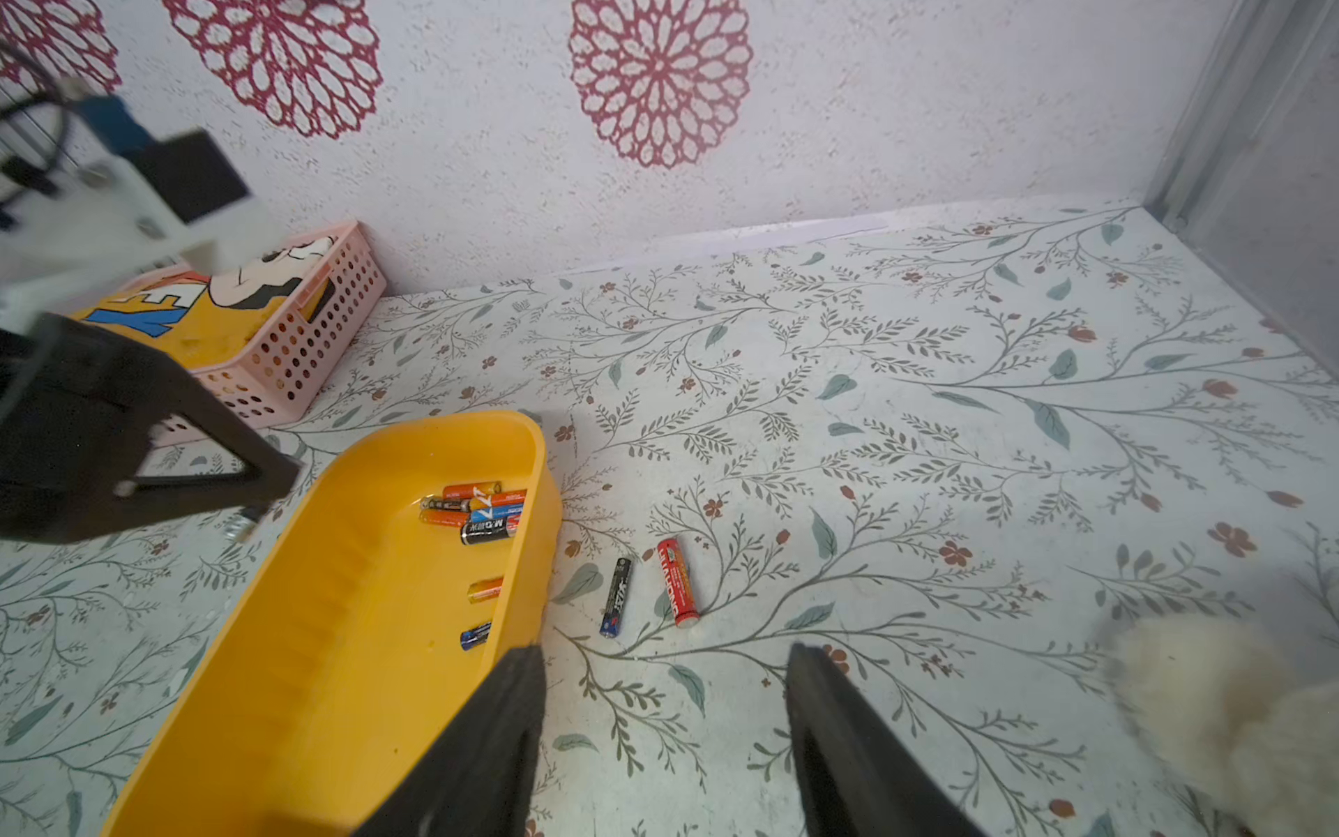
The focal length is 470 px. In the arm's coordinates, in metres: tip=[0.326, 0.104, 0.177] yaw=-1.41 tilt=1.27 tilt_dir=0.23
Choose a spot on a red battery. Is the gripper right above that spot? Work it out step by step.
Red battery: at (676, 579)
Where the gripper would land: (753, 812)
Gap right in the image ≈ -0.029 m
Gap up in the image ≈ 0.097 m
Image right, in the arm's axes = (cos(yaw), sin(yaw)) = (cos(-1.41), sin(-1.41)) = (0.160, -0.987)
Image up, in the arm's axes = (-sin(yaw), cos(yaw)) = (0.987, 0.160)
Move = gap right × image right + gap up × image up = -0.029 × (0.160, -0.987) + 0.097 × (0.987, 0.160) = (0.091, 0.044) m
New position = tip + move = (0.326, 0.104) + (0.091, 0.044) = (0.417, 0.148) m
Length of the move = √(0.091² + 0.044²) = 0.101 m
Lined up (within 0.02 m)? 0.101 ≥ 0.02, so no
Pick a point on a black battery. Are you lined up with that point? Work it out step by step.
Black battery: at (616, 598)
Where the gripper would land: (753, 812)
Gap right in the image ≈ -0.067 m
Gap up in the image ≈ 0.092 m
Image right, in the arm's axes = (cos(yaw), sin(yaw)) = (cos(-1.41), sin(-1.41)) = (0.160, -0.987)
Image up, in the arm's axes = (-sin(yaw), cos(yaw)) = (0.987, 0.160)
Move = gap right × image right + gap up × image up = -0.067 × (0.160, -0.987) + 0.092 × (0.987, 0.160) = (0.080, 0.081) m
New position = tip + move = (0.326, 0.104) + (0.080, 0.081) = (0.406, 0.185) m
Length of the move = √(0.080² + 0.081²) = 0.114 m
Lined up (within 0.02 m)? 0.114 ≥ 0.02, so no
